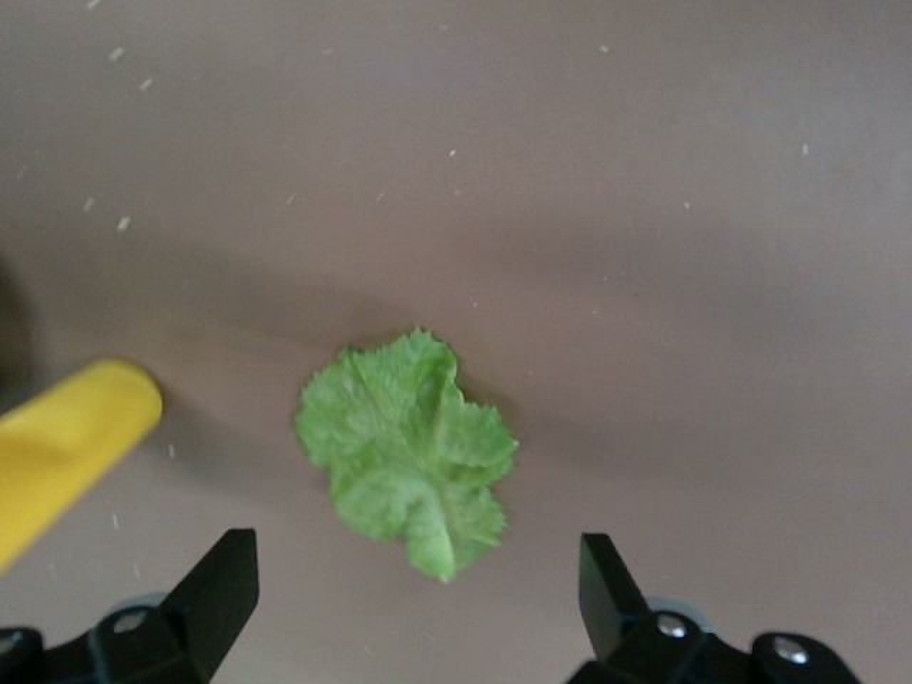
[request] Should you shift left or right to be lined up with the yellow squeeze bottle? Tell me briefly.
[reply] The answer is left.
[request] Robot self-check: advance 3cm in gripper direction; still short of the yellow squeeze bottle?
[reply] yes
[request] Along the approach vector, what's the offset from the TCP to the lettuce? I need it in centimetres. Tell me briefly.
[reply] 14.7cm.
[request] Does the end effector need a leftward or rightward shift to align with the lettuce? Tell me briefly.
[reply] Left, judging by the image.
